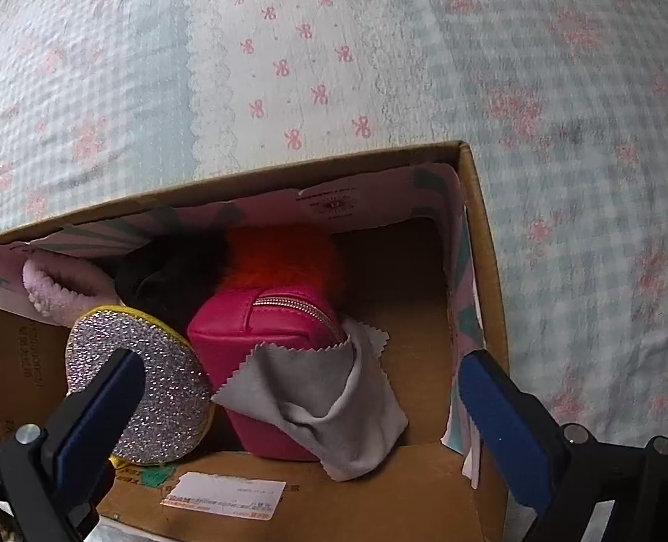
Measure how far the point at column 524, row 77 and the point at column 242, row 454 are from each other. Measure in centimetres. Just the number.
30.8
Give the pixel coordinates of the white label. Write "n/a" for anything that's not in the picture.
column 223, row 498
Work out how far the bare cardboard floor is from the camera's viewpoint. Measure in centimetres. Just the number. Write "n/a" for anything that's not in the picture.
20.9
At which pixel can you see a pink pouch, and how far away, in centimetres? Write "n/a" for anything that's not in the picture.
column 228, row 339, 15.5 cm
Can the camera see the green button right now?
no
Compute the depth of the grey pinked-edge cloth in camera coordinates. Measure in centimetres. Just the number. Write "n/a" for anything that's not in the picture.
14.9
